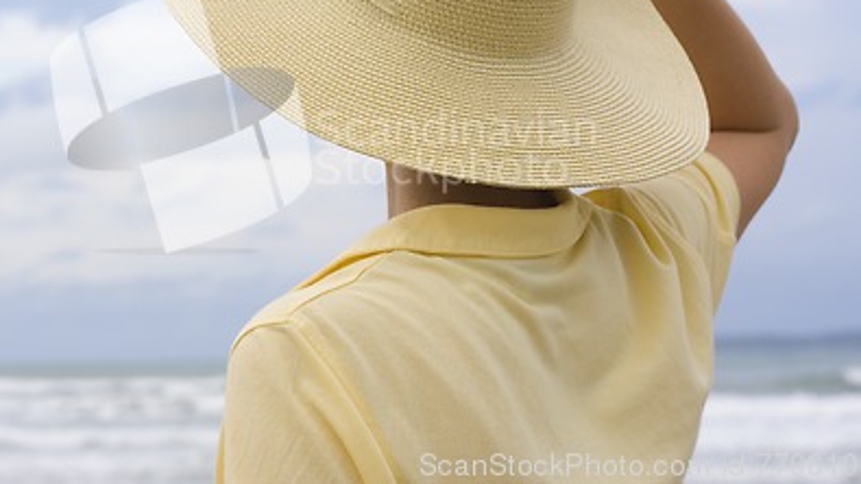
<question>How far is the straw sun hat near (428, 3) to the shirt collar near (476, 232)?
[1] 0.09 metres
[2] 0.16 metres</question>
<answer>[2]</answer>
<question>Where along the depth axis is the shirt collar near (476, 232), counting from the camera?
[1] 1.46 metres
[2] 0.81 metres</question>
<answer>[1]</answer>
